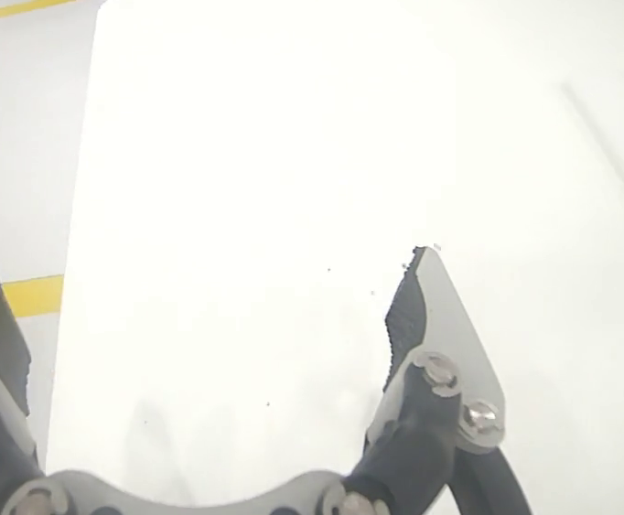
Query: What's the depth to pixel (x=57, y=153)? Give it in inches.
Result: 52.0
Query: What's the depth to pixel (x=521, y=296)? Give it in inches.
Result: 10.6
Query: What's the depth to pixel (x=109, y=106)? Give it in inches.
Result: 13.3
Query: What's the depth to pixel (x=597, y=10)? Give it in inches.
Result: 15.5
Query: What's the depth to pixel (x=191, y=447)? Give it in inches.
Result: 8.7
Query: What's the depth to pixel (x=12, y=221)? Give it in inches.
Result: 46.4
